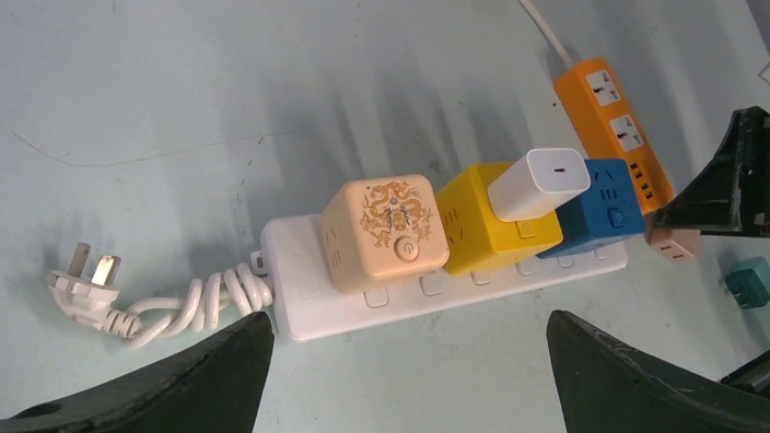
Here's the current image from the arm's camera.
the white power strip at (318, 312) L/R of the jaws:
left
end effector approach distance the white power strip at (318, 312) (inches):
3
